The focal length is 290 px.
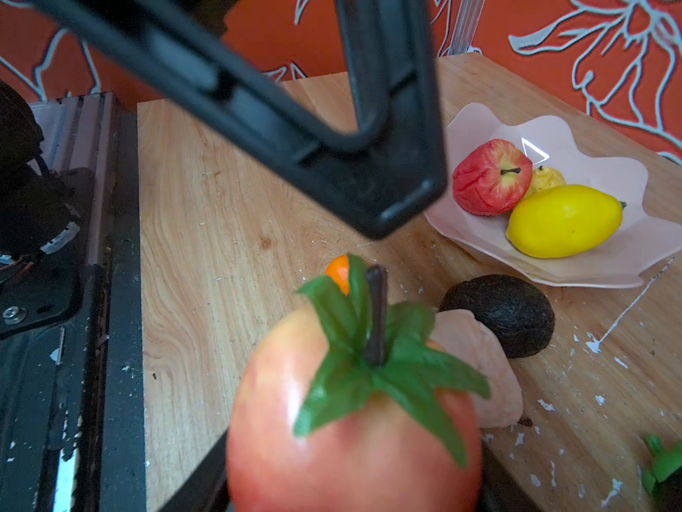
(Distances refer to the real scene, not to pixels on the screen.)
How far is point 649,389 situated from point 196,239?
42.2cm

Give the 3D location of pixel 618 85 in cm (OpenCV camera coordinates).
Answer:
(45.9, -26.3, 45.3)

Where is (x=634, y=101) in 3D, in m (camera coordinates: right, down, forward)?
(0.473, -0.232, 0.441)

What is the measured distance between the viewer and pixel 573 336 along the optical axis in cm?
24.9

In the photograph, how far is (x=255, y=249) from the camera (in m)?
0.30

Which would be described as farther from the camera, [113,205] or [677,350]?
[113,205]

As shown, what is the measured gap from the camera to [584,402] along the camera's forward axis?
8.58 inches

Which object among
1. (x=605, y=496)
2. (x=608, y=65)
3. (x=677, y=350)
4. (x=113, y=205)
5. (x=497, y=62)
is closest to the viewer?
(x=605, y=496)

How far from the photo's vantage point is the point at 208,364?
0.23 metres

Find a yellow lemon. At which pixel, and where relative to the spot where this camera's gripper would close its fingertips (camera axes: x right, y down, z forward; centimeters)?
[564,220], offset (19.2, -7.8, 14.8)

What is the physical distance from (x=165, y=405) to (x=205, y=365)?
0.110 feet

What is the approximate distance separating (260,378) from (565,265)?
30.8 cm

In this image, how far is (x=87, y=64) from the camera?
1.554 feet

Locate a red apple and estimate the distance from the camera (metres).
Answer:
[491,178], 0.281 metres

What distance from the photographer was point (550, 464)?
7.66 inches

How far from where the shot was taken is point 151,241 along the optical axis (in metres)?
0.30

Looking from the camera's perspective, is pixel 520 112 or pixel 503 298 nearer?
pixel 503 298

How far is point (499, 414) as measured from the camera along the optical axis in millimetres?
176

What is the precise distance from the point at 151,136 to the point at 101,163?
0.230ft
